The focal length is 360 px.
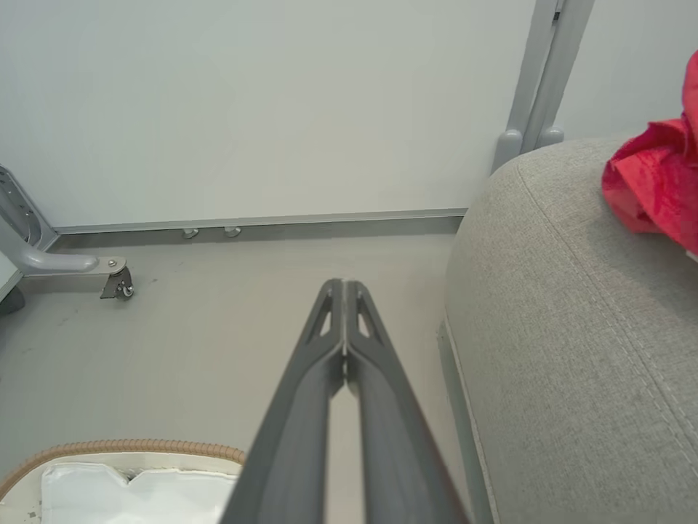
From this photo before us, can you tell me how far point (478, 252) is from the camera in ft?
1.192

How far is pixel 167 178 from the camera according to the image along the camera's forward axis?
0.664 m

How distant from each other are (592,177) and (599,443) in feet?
0.684

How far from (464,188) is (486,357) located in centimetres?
43.1

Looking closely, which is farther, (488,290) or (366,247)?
(366,247)

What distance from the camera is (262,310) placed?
0.654 meters

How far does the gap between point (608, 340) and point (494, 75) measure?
47.2 centimetres

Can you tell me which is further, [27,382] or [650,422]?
[27,382]

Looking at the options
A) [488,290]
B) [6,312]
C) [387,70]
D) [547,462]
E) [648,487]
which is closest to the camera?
[648,487]

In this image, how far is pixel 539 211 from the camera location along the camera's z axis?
0.308 meters

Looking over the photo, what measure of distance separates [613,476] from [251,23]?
2.012 feet

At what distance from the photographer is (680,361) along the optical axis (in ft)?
0.627

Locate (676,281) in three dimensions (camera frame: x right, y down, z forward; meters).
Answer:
(0.197, 0.012, 0.217)

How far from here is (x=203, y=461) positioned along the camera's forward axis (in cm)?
34.9

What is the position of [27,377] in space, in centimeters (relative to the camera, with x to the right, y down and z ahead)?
(-55.3, 19.9, 57.1)

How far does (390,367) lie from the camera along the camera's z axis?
0.074 metres

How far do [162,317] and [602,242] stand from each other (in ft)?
2.202

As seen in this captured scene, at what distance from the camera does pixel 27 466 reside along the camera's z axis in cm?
32.8

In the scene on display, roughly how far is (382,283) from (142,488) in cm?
47.5

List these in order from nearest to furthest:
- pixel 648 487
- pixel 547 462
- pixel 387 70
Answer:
pixel 648 487 → pixel 547 462 → pixel 387 70

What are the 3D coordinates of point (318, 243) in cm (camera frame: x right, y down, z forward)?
(-6.8, -4.0, 78.0)

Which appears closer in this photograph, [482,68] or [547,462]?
[547,462]

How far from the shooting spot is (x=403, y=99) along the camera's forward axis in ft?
1.876
